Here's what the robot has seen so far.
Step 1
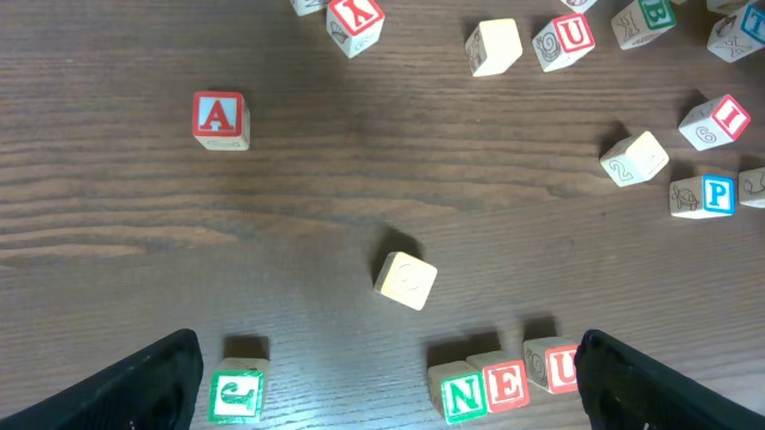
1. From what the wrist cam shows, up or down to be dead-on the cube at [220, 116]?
Up
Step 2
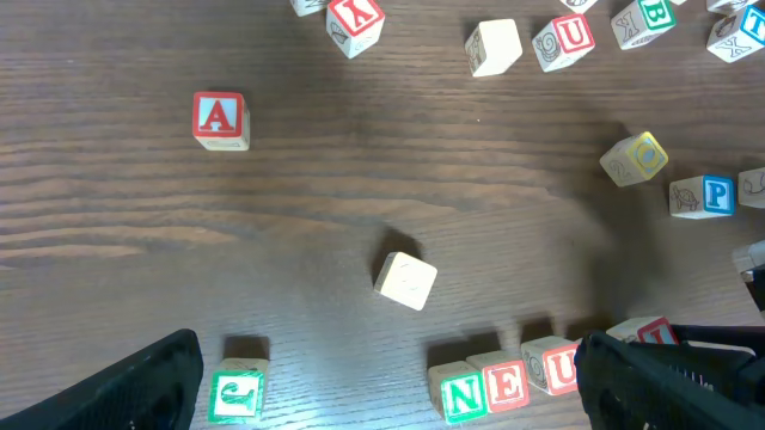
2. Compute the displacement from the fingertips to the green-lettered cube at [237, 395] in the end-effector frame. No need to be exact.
9 centimeters left, 12 centimeters down, 9 centimeters forward
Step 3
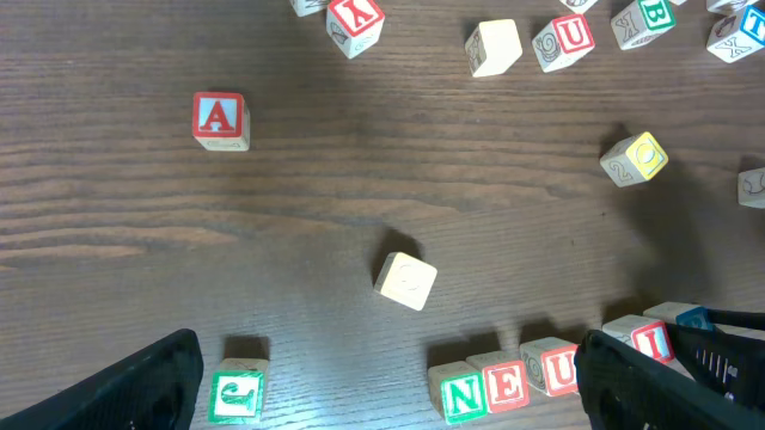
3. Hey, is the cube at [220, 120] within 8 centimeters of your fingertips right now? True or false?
False
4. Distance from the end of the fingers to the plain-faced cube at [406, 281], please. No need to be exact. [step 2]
16 centimeters
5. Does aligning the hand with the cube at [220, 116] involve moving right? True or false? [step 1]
False
